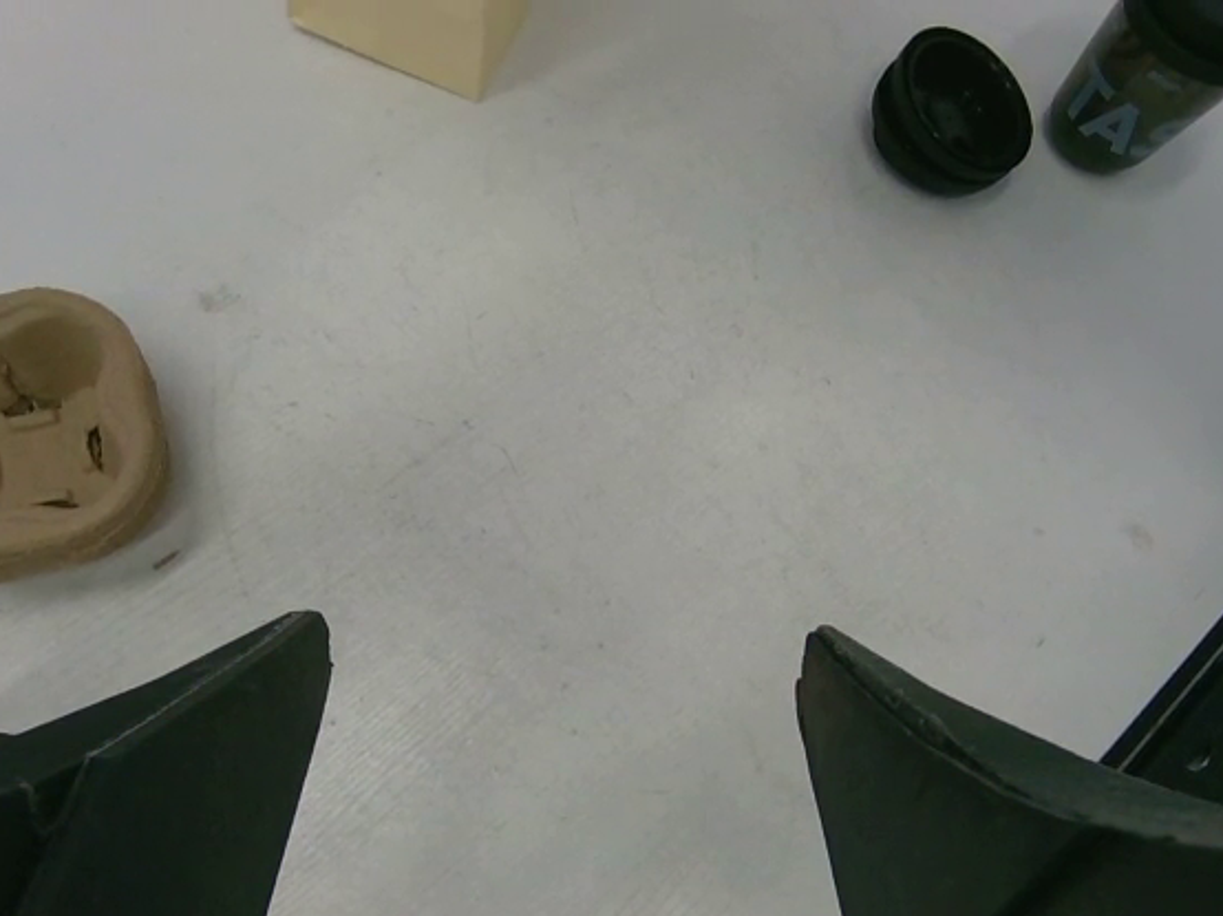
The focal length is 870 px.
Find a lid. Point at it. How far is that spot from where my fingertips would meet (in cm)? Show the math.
Where the fingertips would meet: at (559, 639), depth ≈ 14.9 cm
Lid: at (954, 126), depth ≈ 48.3 cm
Forward = object depth - fingertip depth = 48.3 - 14.9 = 33.4 cm
Right of the fingertips ≈ 21.1 cm
Down from the fingertips ≈ -24.9 cm
Straight-line distance = sqrt(forward^2 + right^2 + down^2) = sqrt(33.4^2 + 21.1^2 + (-24.9)^2) = 46.7 cm
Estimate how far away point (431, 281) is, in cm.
43.3
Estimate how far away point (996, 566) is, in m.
0.430
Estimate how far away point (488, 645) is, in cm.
38.5
